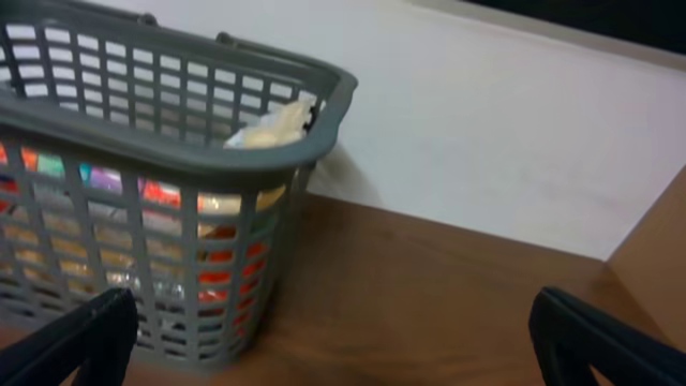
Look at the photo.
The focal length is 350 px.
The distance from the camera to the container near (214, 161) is 0.175 meters.
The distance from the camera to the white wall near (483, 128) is 0.599 meters.
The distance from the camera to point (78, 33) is 0.434 meters.
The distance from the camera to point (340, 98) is 0.315 meters.
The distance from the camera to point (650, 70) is 0.527 meters.
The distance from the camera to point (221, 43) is 0.425 meters.
